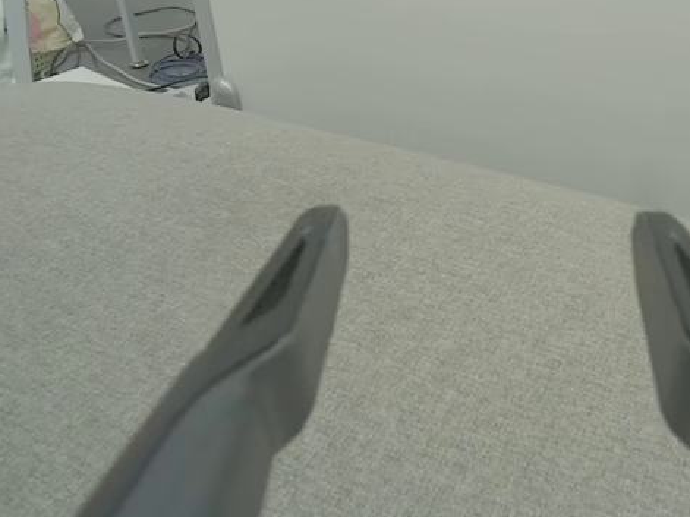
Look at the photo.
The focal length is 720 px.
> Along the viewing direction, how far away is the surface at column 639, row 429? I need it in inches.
Approx. 11.3 in.
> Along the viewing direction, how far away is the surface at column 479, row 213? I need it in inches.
Approx. 17.0 in.
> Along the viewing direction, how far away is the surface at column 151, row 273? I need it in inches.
Approx. 15.8 in.
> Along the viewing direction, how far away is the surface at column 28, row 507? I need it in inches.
Approx. 11.8 in.
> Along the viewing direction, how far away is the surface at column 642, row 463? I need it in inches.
Approx. 10.9 in.
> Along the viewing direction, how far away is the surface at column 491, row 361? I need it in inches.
Approx. 12.8 in.
